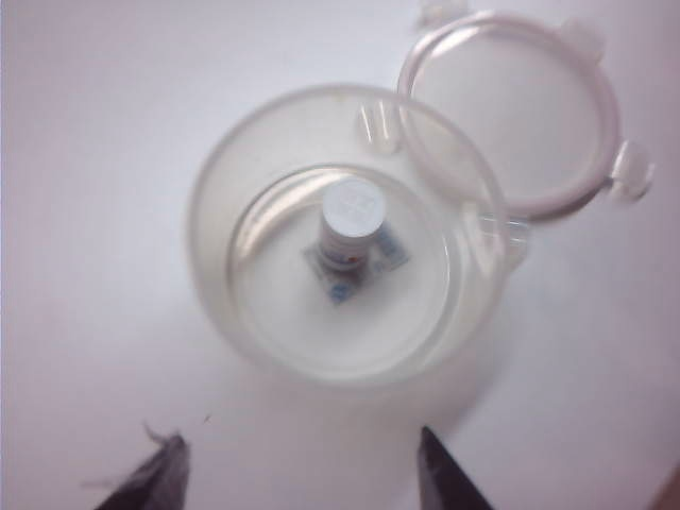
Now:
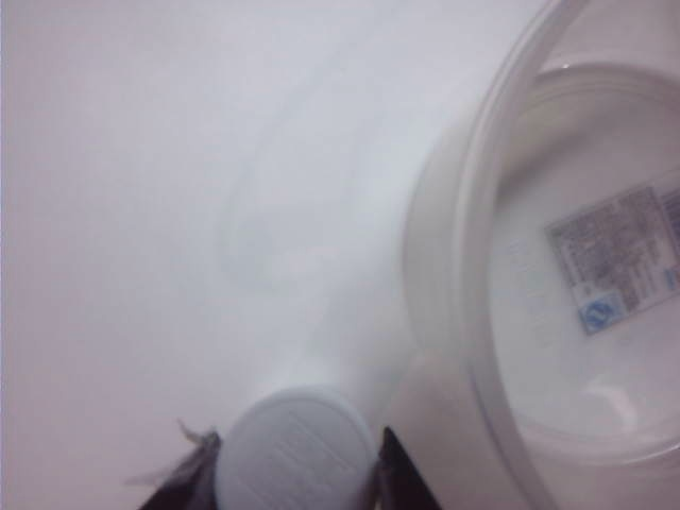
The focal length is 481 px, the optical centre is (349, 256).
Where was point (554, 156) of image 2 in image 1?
[299, 214]
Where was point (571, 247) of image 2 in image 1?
[317, 258]
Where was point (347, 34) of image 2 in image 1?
[179, 172]
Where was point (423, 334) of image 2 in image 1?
[238, 317]
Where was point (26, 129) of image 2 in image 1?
[11, 243]
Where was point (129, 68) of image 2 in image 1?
[65, 206]
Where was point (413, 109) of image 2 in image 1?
[218, 202]
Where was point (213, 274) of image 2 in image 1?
[113, 302]
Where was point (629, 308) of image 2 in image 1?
[356, 286]
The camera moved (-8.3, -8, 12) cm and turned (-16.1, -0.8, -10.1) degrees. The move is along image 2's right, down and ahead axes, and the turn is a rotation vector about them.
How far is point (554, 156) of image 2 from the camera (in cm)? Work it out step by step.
In image 1: (299, 214)
Lens distortion: small
Corrected for the turn = (299, 214) rotated by (16.1, 0.8, 10.1) degrees = (324, 63)
Shift in x = 324 − 554 = -230 px
Pixels from centre = 324 − 349 = -25 px
Depth = (focal length × move right − pixels from centre × move ahead) / shift = (481 × (-8.3) − (-25) × 12) / (-230) = (-3992.3 − (-300)) / (-230) = -3692.3 / (-230) = 16.1 cm
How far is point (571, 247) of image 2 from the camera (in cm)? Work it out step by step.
In image 1: (317, 258)
Lens distortion: small
Corrected for the turn = (317, 258) rotated by (16.1, 0.8, 10.1) degrees = (335, 115)
Shift in x = 335 − 571 = -236 px
Pixels from centre = 335 − 349 = -14 px
Depth = (focal length × move right − pixels from centre × move ahead) / shift = (481 × (-8.3) − (-14) × 12) / (-236) = (-3992.3 − (-168)) / (-236) = -3824.3 / (-236) = 16.2 cm
